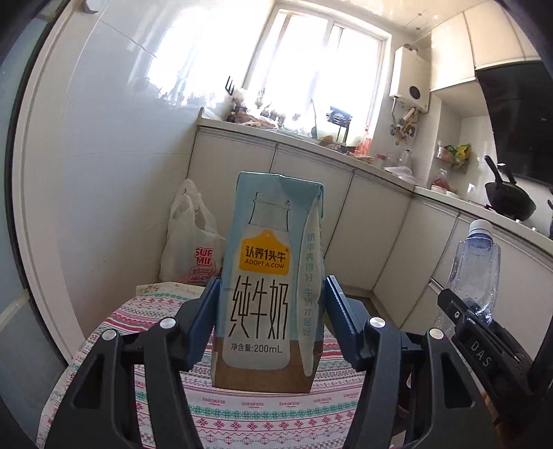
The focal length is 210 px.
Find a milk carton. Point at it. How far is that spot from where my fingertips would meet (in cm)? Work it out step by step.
Where the fingertips would meet: pixel (272, 283), depth ≈ 13.1 cm
Milk carton: pixel (271, 276), depth ≈ 10.3 cm
Ahead = object depth - fingertip depth = 10.3 - 13.1 = -2.8 cm
Right of the fingertips ≈ 0.0 cm
Down from the fingertips ≈ -1.1 cm
Total distance = sqrt(ahead^2 + right^2 + down^2) = sqrt((-2.8)^2 + 0.0^2 + (-1.1)^2) = 3.0 cm
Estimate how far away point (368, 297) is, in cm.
121.8
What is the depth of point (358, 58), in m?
1.30
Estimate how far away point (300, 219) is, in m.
0.11
